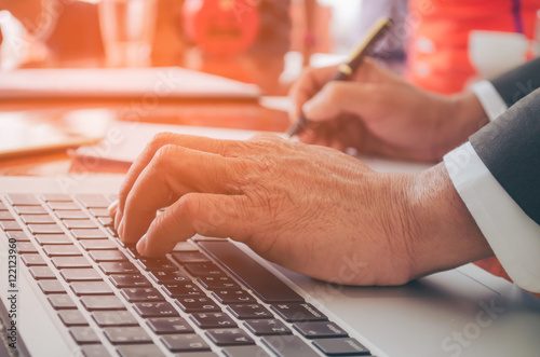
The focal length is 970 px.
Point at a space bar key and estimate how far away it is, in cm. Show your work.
Pixel: (251, 272)
Opposite edges: (203, 241), (302, 301)
Span in pixels = sqrt((302 - 203)^2 + (301 - 241)^2) = 116 px
True span ≈ 6.5 cm
Depth = focal length * true span / span in pixels = 970 * 6.5 / 116 = 54.4 cm
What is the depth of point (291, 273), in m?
0.556
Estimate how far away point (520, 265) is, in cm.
54.1
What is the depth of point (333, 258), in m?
0.549
